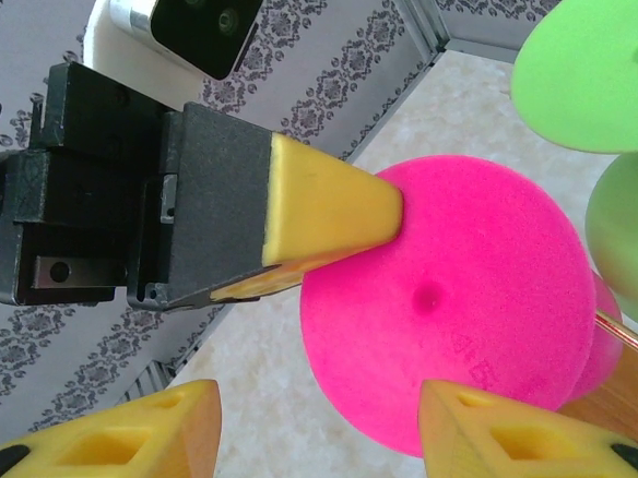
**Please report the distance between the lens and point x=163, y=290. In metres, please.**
Measured from the camera, point x=163, y=290 is 0.129 metres away.

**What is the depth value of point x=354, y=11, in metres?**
Looking through the camera, point x=354, y=11 is about 0.631 metres away.

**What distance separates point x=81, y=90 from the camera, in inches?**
The distance from the camera to point x=81, y=90 is 4.6 inches.

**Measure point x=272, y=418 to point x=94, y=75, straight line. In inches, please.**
From point x=272, y=418 to point x=94, y=75 it is 20.2 inches.

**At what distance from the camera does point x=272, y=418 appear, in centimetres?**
The estimated depth of point x=272, y=418 from the camera is 55.2 centimetres.

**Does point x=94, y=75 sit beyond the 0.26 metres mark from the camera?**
no

